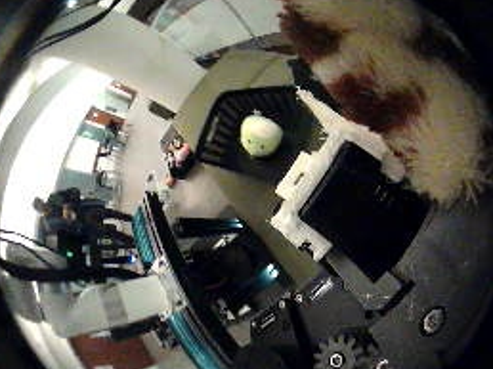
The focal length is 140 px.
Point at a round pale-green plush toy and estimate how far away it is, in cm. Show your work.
Location: (262, 134)
Edge pixels: (247, 152), (271, 120)
Size in pixels = √((271 - 247)² + (152 - 120)²) = 40 px
Real size ≈ 12.7 cm
Distance from the camera = focal length × real size / size in pixels = 140 × 12.7 / 40 = 44.5 cm
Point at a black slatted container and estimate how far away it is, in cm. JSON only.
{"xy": [213, 151], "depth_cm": 57.8}
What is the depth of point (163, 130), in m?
2.168
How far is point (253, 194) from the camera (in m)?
0.532
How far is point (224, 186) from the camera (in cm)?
61.2
